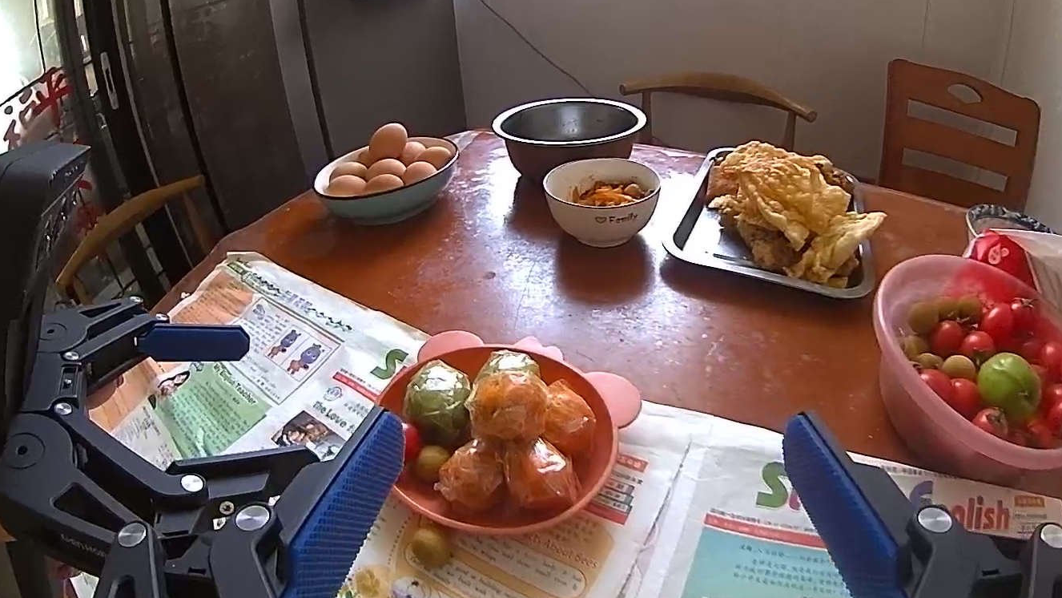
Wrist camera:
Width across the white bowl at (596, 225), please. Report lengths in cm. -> 9.8
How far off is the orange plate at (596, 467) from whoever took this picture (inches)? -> 10.2
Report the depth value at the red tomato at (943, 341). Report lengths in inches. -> 11.8
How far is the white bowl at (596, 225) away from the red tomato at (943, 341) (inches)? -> 12.1
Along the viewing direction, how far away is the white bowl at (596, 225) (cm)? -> 43.5
